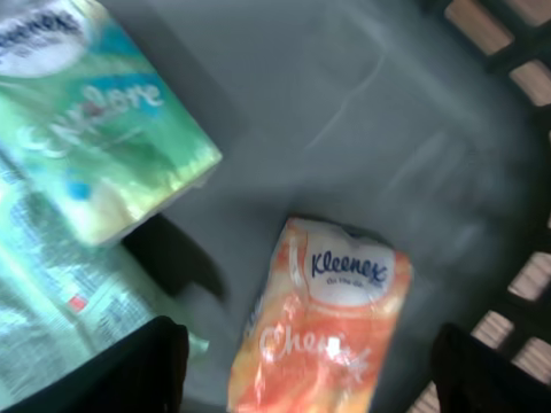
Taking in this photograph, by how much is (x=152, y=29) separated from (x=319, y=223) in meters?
0.103

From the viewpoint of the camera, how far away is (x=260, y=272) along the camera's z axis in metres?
0.162

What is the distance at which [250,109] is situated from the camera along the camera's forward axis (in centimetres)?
15.8

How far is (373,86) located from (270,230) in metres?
0.076

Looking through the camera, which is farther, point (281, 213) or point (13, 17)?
point (281, 213)

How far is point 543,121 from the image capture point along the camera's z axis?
0.141 meters

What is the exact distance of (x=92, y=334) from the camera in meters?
0.132

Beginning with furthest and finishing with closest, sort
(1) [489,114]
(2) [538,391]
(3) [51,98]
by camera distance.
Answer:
(1) [489,114] > (3) [51,98] > (2) [538,391]

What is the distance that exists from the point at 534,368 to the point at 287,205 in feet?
0.349

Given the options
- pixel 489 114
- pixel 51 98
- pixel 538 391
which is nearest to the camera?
pixel 538 391

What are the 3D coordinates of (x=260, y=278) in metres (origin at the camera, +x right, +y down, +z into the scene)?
(-0.006, 0.031, 0.163)

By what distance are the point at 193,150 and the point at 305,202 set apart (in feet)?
0.177

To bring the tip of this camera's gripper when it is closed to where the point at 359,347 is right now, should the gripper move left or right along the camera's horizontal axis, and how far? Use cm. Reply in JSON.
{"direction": "right", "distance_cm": 2.4}

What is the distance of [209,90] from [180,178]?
0.049 metres

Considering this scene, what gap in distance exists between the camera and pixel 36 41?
0.120 metres

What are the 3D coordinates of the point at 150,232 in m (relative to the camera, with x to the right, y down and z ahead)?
(-0.052, 0.011, 0.161)

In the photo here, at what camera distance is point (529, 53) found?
0.125 meters

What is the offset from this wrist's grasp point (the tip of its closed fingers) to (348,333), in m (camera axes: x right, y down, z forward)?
(0.020, 0.012, 0.038)

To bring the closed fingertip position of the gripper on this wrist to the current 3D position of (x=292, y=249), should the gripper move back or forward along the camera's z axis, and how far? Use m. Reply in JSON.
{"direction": "forward", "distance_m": 0.043}

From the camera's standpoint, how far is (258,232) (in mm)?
162

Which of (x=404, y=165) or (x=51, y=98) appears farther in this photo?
(x=404, y=165)

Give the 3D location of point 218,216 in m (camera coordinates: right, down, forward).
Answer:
(-0.024, 0.004, 0.161)

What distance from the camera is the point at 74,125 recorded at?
0.119 meters

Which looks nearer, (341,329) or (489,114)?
(341,329)

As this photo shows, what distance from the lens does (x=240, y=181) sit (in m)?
0.160

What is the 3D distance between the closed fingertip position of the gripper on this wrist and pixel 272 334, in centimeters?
4.1

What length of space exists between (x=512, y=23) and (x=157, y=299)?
0.159m
